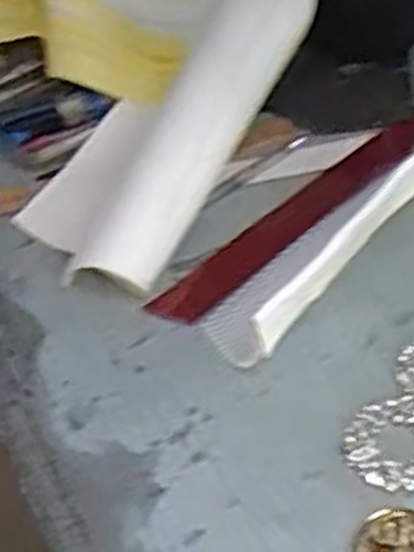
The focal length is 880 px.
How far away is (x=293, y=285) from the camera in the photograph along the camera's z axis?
1.424 ft

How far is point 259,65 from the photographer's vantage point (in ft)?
1.77

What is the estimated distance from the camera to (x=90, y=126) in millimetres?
578

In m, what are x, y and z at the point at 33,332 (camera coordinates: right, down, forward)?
(-0.097, 0.032, 0.496)

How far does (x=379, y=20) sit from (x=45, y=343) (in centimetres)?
32.3

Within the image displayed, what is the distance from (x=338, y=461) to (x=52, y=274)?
0.669 ft

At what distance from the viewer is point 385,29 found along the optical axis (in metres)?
0.62

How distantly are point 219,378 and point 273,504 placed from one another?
2.98 inches

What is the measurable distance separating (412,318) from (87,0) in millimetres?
317

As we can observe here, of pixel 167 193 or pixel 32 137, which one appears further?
pixel 32 137

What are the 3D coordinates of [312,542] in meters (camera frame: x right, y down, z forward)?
(0.049, 0.125, 0.405)

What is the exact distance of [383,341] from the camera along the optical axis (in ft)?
1.54

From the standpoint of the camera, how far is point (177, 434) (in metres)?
0.45

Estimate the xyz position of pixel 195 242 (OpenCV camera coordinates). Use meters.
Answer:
(-0.007, -0.019, 0.516)

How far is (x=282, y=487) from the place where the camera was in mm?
422

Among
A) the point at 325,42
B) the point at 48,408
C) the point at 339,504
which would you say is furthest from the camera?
the point at 325,42

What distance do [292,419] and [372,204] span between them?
120 mm

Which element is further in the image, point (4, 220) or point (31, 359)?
point (4, 220)

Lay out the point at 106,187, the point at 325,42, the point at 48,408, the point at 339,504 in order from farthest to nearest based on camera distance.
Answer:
the point at 325,42, the point at 106,187, the point at 48,408, the point at 339,504

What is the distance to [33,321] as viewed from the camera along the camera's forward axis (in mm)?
498

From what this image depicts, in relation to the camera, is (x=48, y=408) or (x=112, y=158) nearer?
(x=48, y=408)

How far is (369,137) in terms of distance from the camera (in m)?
0.57

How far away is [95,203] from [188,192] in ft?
0.19
